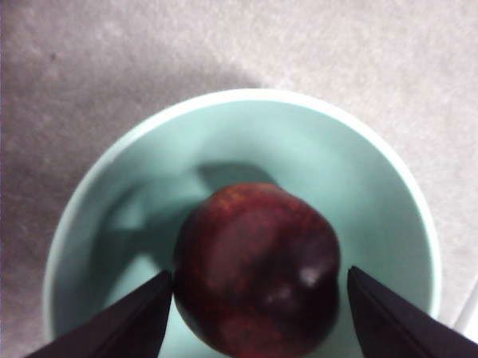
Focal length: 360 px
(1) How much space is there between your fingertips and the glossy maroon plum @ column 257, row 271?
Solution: roughly 0.026 m
